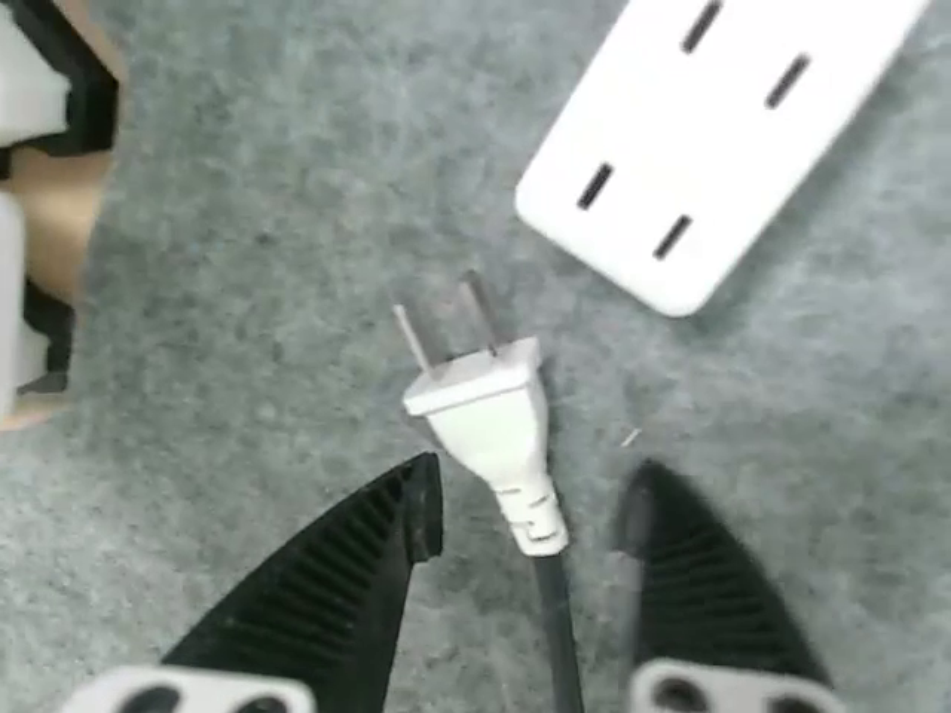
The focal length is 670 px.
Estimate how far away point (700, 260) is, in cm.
9.5
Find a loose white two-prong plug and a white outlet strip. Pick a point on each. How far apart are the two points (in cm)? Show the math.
Loose white two-prong plug: pixel (485, 398), depth ≈ 11.7 cm
White outlet strip: pixel (728, 132), depth ≈ 8.8 cm
Offset in the image plane ≈ 4.9 cm
Depth offset = 11.7 - 8.8 = 2.9 cm
Distance = √(offset in the image plane² + depth offset²) = √(4.9² + 2.9²) = 5.7 cm
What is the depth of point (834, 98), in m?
0.085
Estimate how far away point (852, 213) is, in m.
0.104
